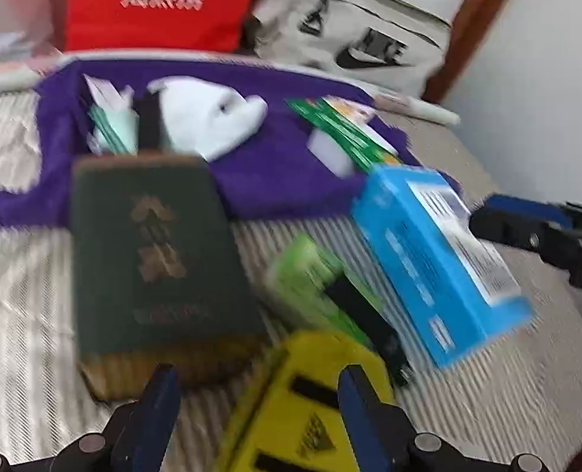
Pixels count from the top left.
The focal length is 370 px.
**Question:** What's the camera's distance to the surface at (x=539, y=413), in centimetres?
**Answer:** It's roughly 26 centimetres from the lens.

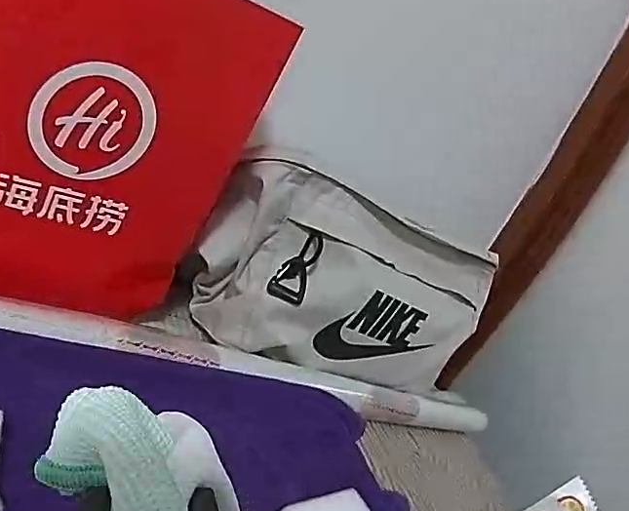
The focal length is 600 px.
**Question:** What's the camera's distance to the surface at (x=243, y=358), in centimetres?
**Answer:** It's roughly 46 centimetres from the lens.

